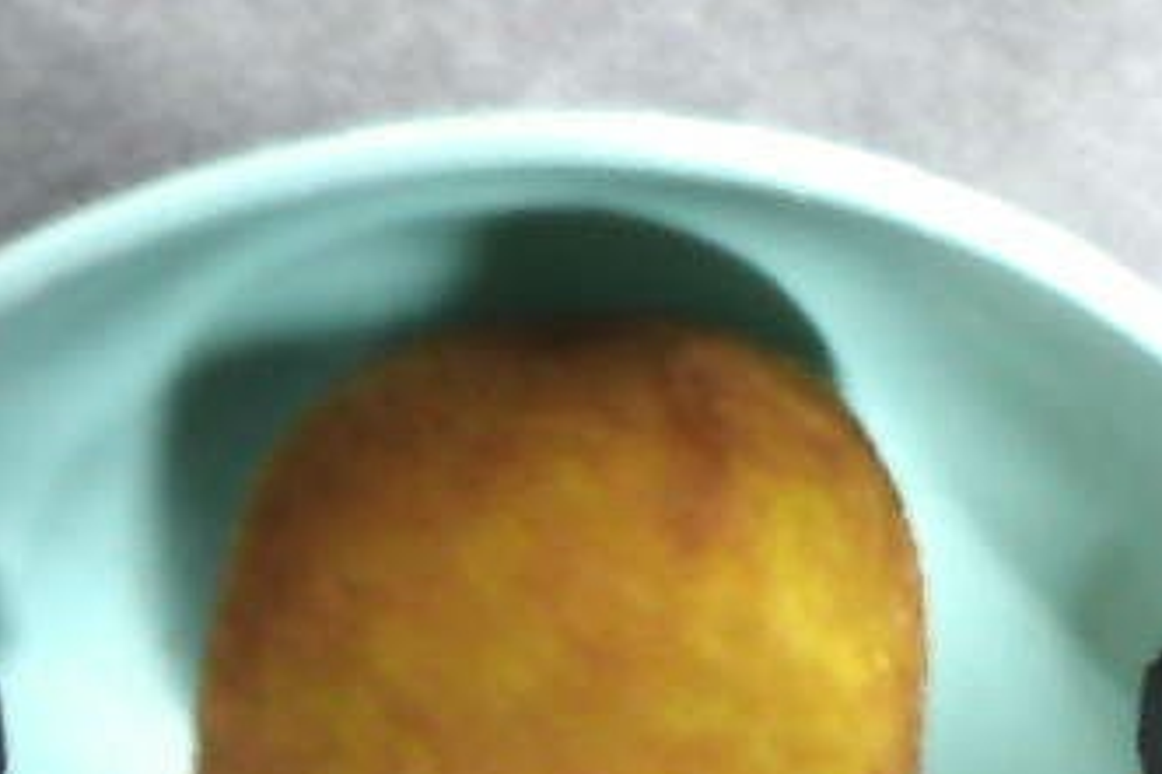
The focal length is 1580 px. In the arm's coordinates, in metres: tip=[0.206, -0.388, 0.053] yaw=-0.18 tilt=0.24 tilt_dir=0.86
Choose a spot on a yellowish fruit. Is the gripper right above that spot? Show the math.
Yellowish fruit: at (554, 726)
Spot straight below the gripper: (592, 705)
Error right in the image ≈ -0.005 m
Error up in the image ≈ 0.003 m
Image right, in the arm's axes = (cos(yaw), sin(yaw)) = (cos(-0.18), sin(-0.18)) = (0.984, -0.179)
Image up, in the arm's axes = (-sin(yaw), cos(yaw)) = (0.179, 0.984)
Move = error right · image right + error up · image up = -0.005 · (0.984, -0.179) + 0.003 · (0.179, 0.984) = (-0.004, 0.004) m
New position = tip + move = (0.206, -0.388) + (-0.004, 0.004) = (0.202, -0.384) m
Distance to move = √((-0.004)² + 0.004²) = 0.006 m
Lined up (within 0.02 m)? 0.006 < 0.02, so yes
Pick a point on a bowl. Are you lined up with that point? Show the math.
Bowl: at (1079, 358)
Spot straight below the gripper: (592, 705)
Error right in the image ≈ 0.038 m
Error up in the image ≈ 0.026 m
Image right, in the arm's axes = (cos(yaw), sin(yaw)) = (cos(-0.18), sin(-0.18)) = (0.984, -0.179)
Image up, in the arm's axes = (-sin(yaw), cos(yaw)) = (0.179, 0.984)
Move = error right · image right + error up · image up = 0.038 · (0.984, -0.179) + 0.026 · (0.179, 0.984) = (0.042, 0.019) m
New position = tip + move = (0.206, -0.388) + (0.042, 0.019) = (0.248, -0.369) m
Distance to move = √(0.042² + 0.019²) = 0.046 m
Lined up (within 0.02 m)? 0.046 ≥ 0.02, so no
